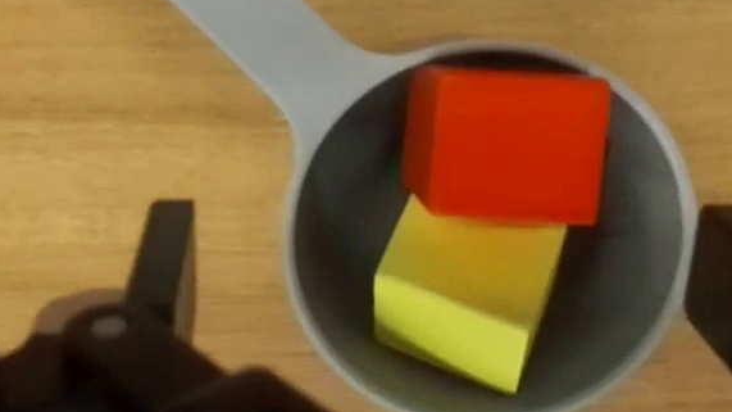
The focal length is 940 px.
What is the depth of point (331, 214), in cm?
24.0
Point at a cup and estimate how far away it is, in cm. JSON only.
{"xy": [339, 85], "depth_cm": 18.9}
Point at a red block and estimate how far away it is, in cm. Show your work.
Location: (503, 126)
Endpoints: (405, 139), (604, 153)
Size in pixels = √((604 − 405)² + (153 − 139)²) = 199 px
Physical size ≈ 4.0 cm
Depth = focal length × physical size ÷ size in pixels = 940 × 4.0 ÷ 199 = 18.9 cm
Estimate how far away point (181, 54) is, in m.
0.248
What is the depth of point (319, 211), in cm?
23.1
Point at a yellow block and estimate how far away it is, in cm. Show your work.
Location: (463, 274)
Endpoints: (382, 258), (541, 312)
Size in pixels = √((541 − 382)² + (312 − 258)²) = 168 px
Physical size ≈ 3.4 cm
Depth = focal length × physical size ÷ size in pixels = 940 × 3.4 ÷ 168 = 19.0 cm
